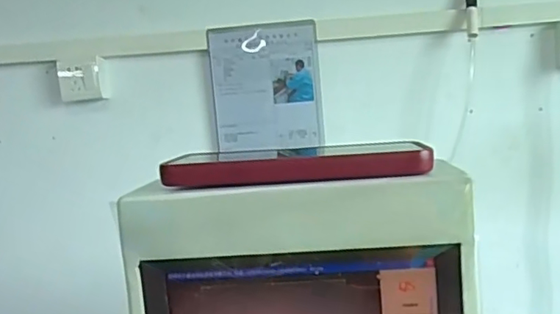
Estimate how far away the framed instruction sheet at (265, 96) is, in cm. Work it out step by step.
Edge pixels: (284, 22), (284, 154)
True size ~ 27.1 cm
Size in the image = 154 - 22 = 132 px
Focal length ~ 570 px
Depth = focal length * true size / size in the image = 570 * 27.1 / 132 = 117.0 cm
